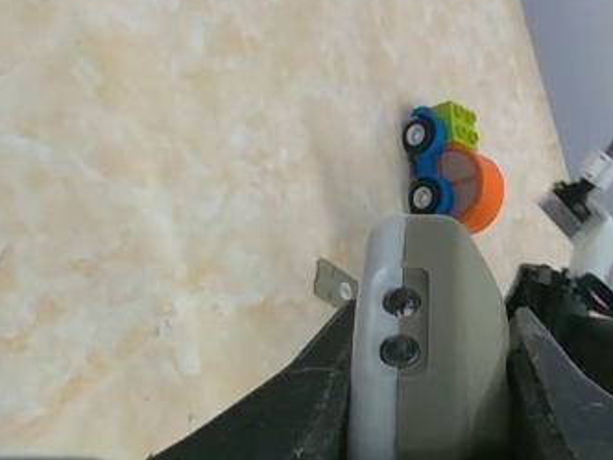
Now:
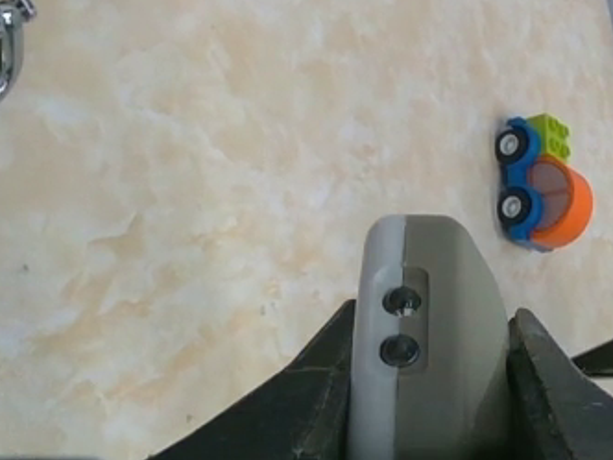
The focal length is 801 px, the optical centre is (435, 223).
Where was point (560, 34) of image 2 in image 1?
[465, 17]
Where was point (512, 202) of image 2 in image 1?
[422, 192]
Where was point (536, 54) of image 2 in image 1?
[440, 40]
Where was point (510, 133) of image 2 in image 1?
[416, 124]
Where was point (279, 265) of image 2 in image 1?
[172, 282]
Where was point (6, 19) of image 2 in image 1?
out of view
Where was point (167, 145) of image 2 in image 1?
[35, 170]
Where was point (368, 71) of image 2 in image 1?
[257, 73]
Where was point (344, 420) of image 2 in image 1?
on the gripper
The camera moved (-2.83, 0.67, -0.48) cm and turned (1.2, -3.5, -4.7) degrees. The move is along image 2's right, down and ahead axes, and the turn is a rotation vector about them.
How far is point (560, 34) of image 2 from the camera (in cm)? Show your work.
Match in image 1: (465, 17)
Lens distortion: small
With the camera's turn undone = (465, 17) rotated by (-1.2, 3.5, 4.7) degrees = (530, 39)
Parallax in x = 530 − 560 = -30 px
Pixels from centre = 530 − 435 = 95 px
Depth = (focal length × move right − pixels from centre × move ahead) ÷ parallax = (801 × (-2.83) − 95 × (-0.48)) ÷ (-30) = (-2266.83 − (-45.6)) ÷ (-30) = -2221.23 ÷ (-30) = 74.0 cm
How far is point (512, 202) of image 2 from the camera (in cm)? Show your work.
Match in image 1: (422, 192)
Lens distortion: small
With the camera's turn undone = (422, 192) rotated by (-1.2, 3.5, 4.7) degrees = (473, 210)
Parallax in x = 473 − 512 = -39 px
Pixels from centre = 473 − 435 = 38 px
Depth = (focal length × move right − pixels from centre × move ahead) ÷ parallax = (801 × (-2.83) − 38 × (-0.48)) ÷ (-39) = (-2266.83 − (-18.24)) ÷ (-39) = -2248.59 ÷ (-39) = 57.7 cm
